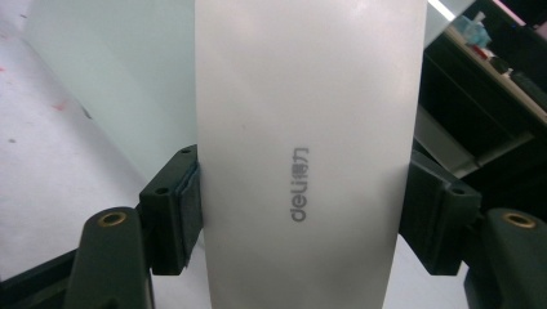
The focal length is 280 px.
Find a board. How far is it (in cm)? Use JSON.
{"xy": [308, 65], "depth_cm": 7.8}
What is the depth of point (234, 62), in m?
0.080
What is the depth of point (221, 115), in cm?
8.3
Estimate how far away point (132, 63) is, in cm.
16.6
